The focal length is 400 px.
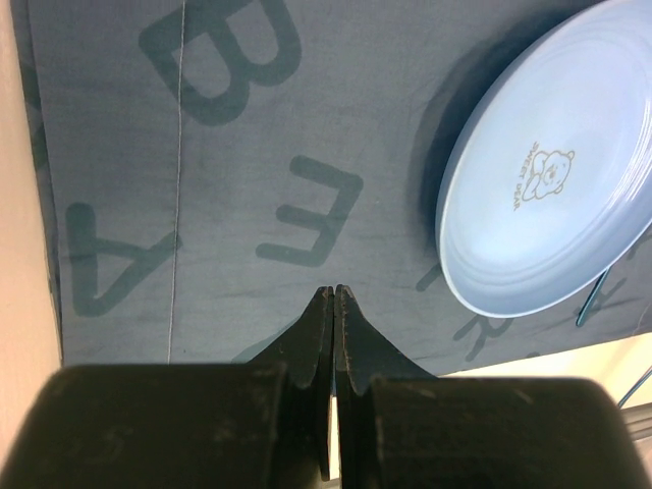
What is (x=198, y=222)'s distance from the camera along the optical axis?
185 mm

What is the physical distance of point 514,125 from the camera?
224 millimetres

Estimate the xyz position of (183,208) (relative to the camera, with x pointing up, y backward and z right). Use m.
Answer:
(0.017, -0.179, -0.066)

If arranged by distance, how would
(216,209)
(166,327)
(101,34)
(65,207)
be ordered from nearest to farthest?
(101,34) → (65,207) → (216,209) → (166,327)

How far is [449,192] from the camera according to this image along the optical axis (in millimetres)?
200

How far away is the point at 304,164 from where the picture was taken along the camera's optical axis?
0.626 feet

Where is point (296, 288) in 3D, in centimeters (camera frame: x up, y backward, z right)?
(-2.5, -22.7, -2.0)

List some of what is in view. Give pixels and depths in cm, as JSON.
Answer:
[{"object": "plate", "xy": [555, 173], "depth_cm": 25.9}]

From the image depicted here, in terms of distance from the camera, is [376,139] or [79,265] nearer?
[79,265]

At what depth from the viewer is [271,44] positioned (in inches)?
6.25

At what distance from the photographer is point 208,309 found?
21.1cm

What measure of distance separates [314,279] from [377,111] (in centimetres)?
9.8

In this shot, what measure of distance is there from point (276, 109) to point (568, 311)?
0.332 m

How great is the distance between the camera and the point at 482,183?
0.781 ft

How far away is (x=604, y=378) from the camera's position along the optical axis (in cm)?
48.7

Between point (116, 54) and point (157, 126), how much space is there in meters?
0.028

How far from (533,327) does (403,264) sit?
0.179m
